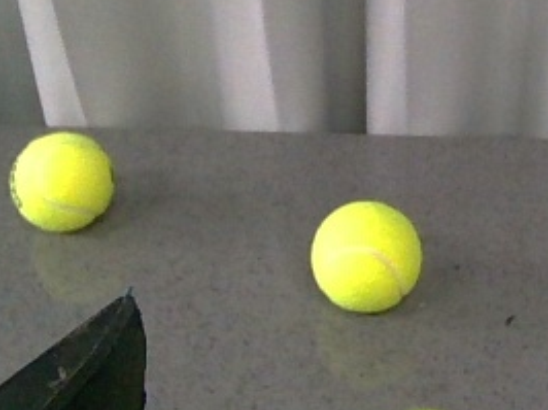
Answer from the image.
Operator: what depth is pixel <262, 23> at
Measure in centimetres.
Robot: ~65 cm
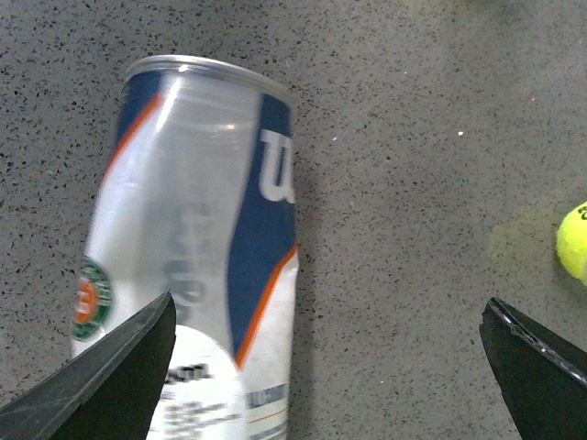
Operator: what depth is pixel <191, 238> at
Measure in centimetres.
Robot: ~14 cm
